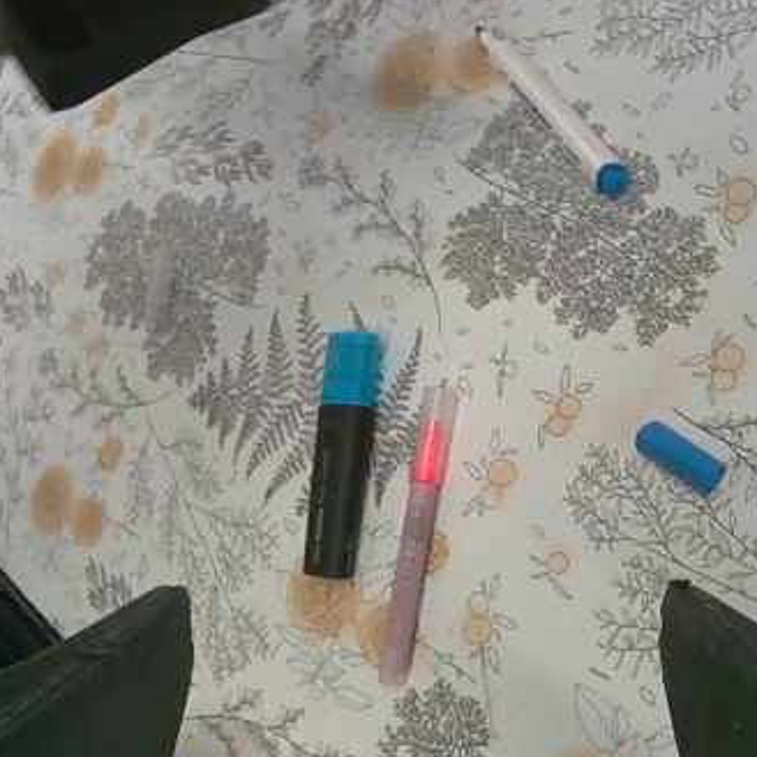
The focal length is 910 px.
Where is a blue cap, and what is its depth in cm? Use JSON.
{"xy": [354, 351], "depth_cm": 38.5}
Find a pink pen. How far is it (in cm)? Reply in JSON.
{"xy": [437, 423], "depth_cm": 36.2}
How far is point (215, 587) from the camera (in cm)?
43.1
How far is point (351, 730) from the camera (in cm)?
37.4
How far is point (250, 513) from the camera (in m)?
0.426
